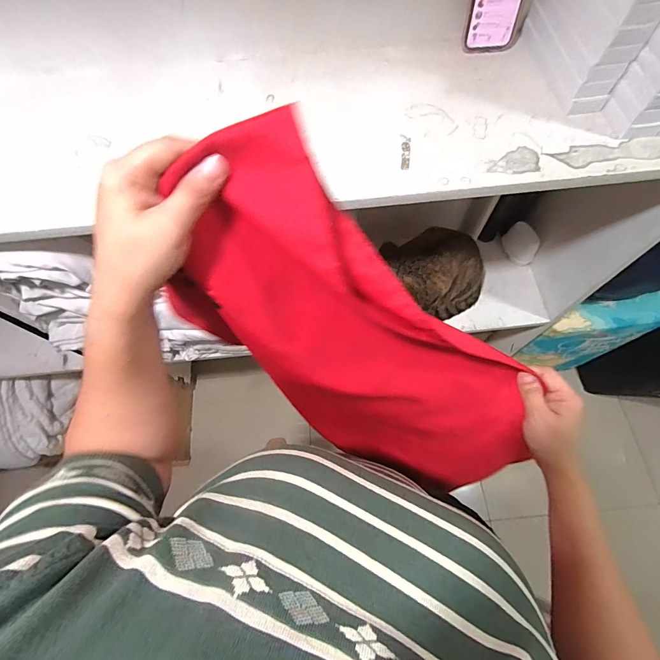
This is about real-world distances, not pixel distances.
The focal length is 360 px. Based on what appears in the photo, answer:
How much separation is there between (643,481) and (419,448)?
51.64 inches

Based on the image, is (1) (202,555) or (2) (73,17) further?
(2) (73,17)

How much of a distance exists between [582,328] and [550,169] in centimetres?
66.3

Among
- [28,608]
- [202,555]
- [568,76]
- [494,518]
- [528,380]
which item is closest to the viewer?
[28,608]

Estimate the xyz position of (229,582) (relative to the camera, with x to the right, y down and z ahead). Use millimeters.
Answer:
(-54, 135, 194)

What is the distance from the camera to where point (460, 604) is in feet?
0.767

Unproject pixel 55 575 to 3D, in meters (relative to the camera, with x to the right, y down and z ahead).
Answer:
(-0.128, 0.115, 0.169)

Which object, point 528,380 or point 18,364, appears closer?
point 528,380

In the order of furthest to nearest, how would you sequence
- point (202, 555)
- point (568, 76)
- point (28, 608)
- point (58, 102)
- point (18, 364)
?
point (18, 364), point (58, 102), point (568, 76), point (202, 555), point (28, 608)

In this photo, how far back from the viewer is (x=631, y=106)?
1.490 feet

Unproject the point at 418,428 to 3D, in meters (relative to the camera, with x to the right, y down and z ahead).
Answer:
(0.115, 0.127, 0.469)

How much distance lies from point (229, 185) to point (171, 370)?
47.52 inches

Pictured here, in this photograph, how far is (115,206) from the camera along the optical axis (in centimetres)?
21.8

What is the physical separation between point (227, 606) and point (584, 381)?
64.16 inches

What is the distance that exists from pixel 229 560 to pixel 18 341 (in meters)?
1.131

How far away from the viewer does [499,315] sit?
91.3 centimetres

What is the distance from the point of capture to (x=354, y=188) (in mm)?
464

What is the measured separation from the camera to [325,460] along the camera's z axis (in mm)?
310

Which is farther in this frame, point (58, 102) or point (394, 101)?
point (58, 102)

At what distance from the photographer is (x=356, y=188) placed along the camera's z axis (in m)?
0.463

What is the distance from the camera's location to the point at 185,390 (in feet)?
4.398

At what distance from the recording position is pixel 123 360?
27.2cm

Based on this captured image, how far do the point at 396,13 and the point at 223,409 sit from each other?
51.33 inches
